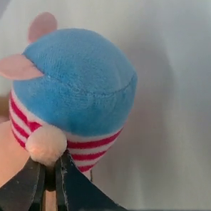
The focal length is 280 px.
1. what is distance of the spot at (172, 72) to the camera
200 mm
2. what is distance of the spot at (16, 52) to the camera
423 mm
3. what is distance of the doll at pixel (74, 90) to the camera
129 mm
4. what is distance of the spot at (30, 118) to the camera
135 mm
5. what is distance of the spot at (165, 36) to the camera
205 mm
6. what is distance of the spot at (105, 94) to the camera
134 mm
